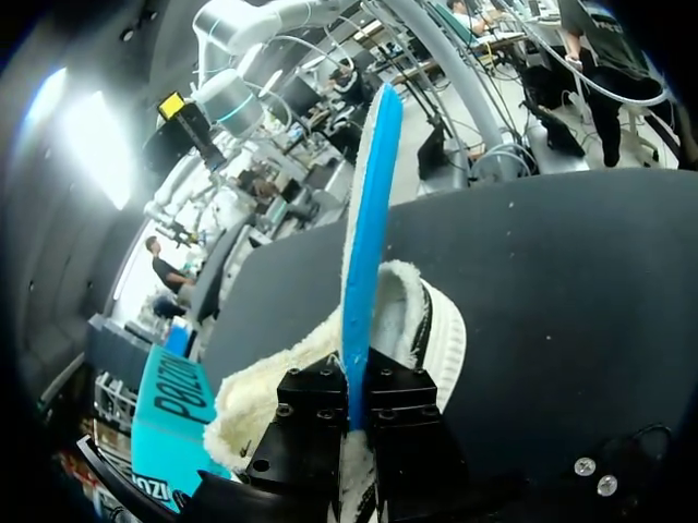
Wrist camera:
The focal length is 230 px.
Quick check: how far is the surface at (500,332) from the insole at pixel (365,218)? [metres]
approx. 0.113 metres
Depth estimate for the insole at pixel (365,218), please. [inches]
approx. 3.0 inches
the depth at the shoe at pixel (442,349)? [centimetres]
approx. 11.8 centimetres
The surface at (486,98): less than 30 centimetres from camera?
no
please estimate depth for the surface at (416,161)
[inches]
approx. 66.0 inches
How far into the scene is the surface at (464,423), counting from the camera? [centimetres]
approx. 10.3 centimetres
